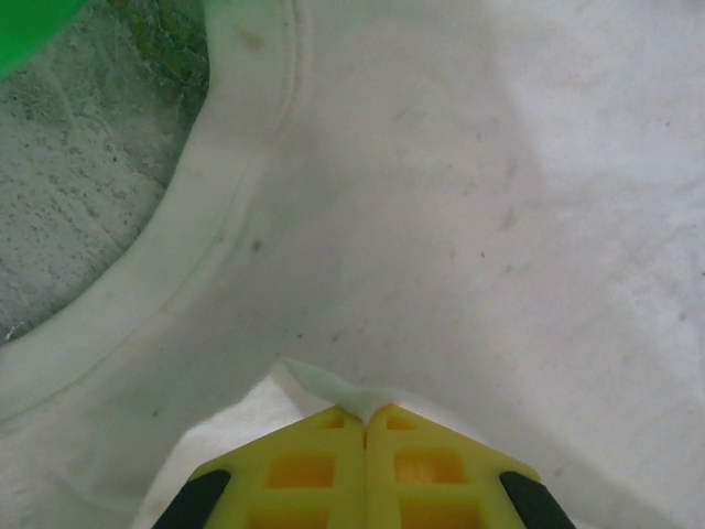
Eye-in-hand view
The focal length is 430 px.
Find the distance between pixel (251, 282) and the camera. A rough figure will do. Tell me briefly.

Close to 166 mm.

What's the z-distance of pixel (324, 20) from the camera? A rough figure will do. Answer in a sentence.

I'd estimate 147 mm.

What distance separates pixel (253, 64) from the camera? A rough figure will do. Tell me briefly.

142 mm or so.

